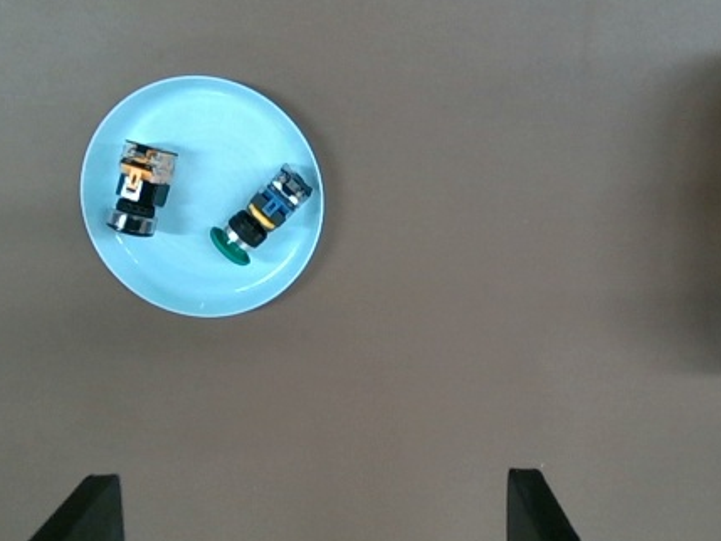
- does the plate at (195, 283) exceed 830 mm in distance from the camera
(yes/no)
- no
